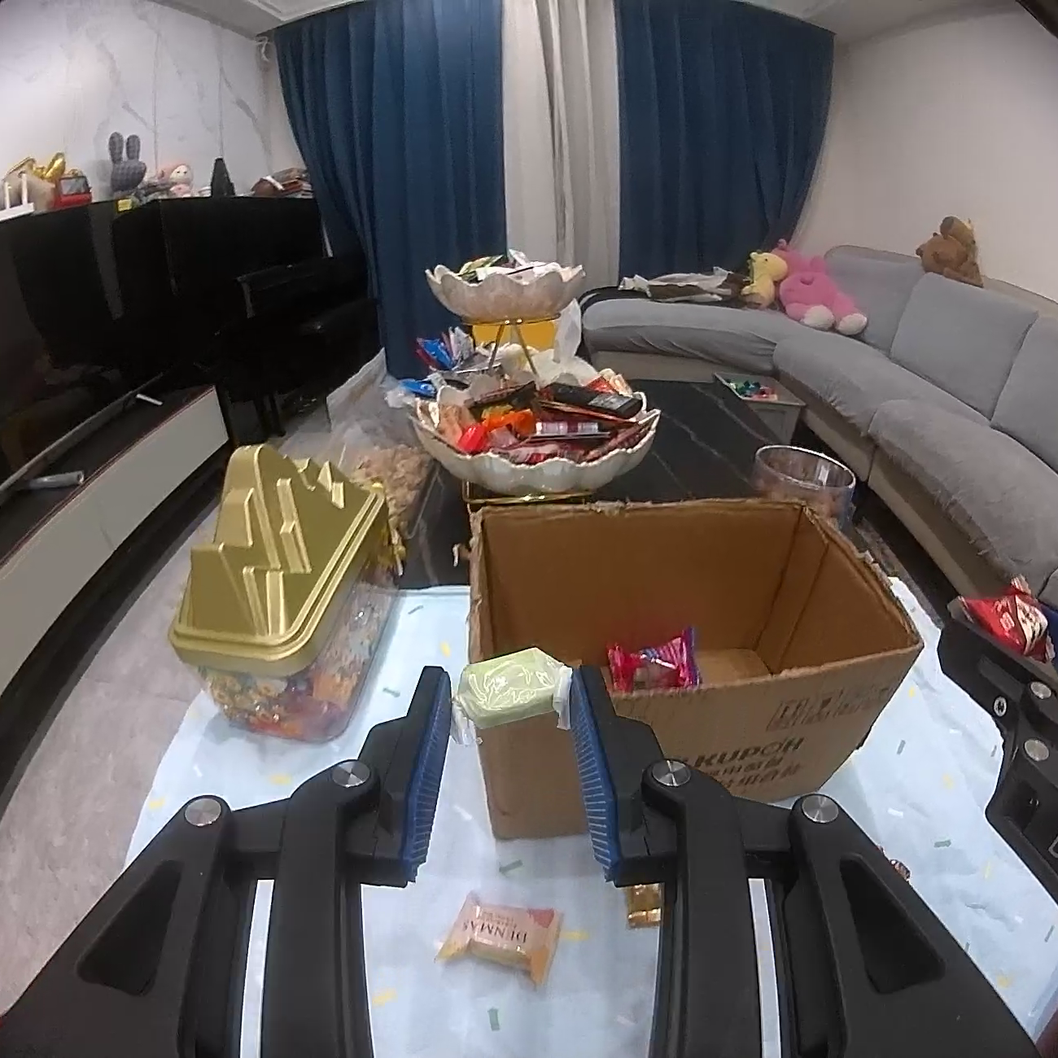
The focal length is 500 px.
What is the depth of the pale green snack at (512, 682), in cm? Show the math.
Physical span ≈ 1.7 cm
Endpoints: (511, 655), (515, 720)
Span in the image = sqrt((515 - 511)^2 + (720 - 655)^2) = 65 px
Depth = focal length * physical span / span in the image = 500 * 1.7 / 65 = 13.1 cm
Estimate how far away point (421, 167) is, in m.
1.884
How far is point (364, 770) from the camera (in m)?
0.076
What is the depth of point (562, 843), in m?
0.273
